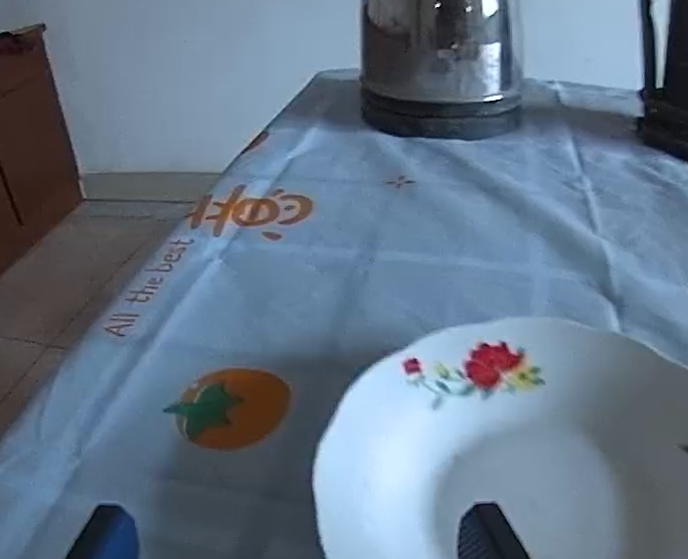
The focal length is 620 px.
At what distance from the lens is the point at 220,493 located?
236 mm

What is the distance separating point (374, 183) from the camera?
466 mm

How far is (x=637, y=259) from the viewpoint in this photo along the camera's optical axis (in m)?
0.367

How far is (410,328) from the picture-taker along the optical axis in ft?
1.049

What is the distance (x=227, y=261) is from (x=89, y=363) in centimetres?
11.5

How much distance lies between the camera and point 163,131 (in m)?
2.187

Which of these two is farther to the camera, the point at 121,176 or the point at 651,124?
the point at 121,176

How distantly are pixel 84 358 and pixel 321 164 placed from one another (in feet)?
0.872

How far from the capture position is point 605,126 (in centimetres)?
57.3

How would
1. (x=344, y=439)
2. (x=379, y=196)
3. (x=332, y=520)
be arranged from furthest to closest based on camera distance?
(x=379, y=196) > (x=344, y=439) > (x=332, y=520)

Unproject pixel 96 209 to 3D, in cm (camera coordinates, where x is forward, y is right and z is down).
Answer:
(234.4, -99.5, -30.2)

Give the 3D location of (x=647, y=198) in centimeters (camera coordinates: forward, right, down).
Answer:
(43.7, 23.6, -6.8)

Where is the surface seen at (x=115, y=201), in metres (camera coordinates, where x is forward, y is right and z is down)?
(2.388, -0.927, -0.336)

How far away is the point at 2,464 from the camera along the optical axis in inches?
9.79

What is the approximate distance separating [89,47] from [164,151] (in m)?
0.507

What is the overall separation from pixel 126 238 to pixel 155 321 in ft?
6.312

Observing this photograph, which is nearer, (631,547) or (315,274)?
(631,547)

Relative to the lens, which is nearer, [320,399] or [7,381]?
[320,399]

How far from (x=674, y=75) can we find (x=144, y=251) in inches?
72.58

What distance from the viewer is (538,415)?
10.02 inches

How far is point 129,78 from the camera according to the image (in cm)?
209.3

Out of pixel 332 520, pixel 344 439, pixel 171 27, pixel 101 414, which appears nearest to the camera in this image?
pixel 332 520

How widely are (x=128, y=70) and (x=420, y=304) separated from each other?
2.080 m
